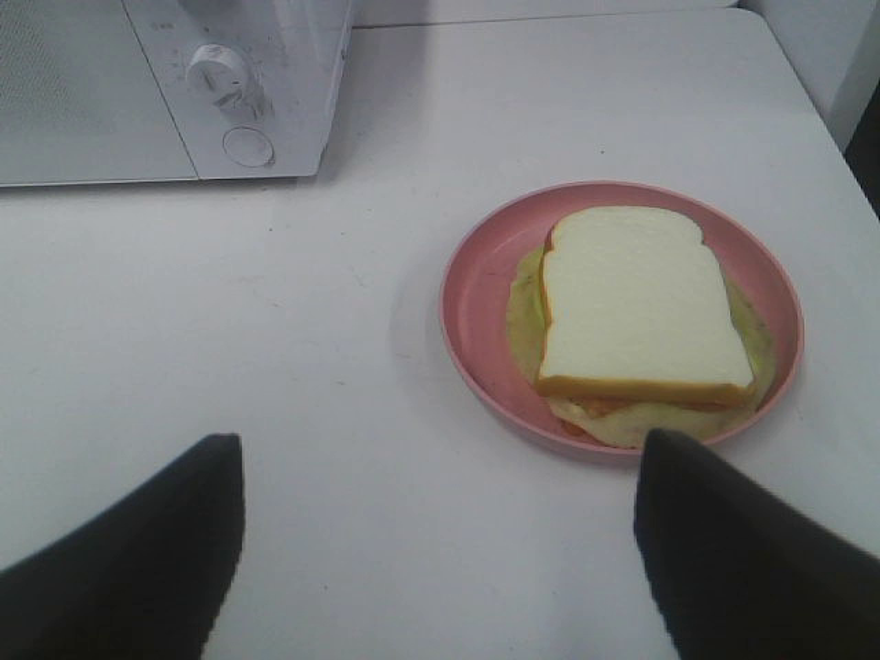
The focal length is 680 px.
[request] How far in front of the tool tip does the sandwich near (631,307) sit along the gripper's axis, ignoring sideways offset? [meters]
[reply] 0.255 meters forward.
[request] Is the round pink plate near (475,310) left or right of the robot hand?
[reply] Right, I think.
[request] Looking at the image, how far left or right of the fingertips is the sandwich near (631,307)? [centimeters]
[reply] 11.3 centimeters to the right.
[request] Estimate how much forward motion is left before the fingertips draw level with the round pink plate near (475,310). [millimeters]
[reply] About 312 millimeters.
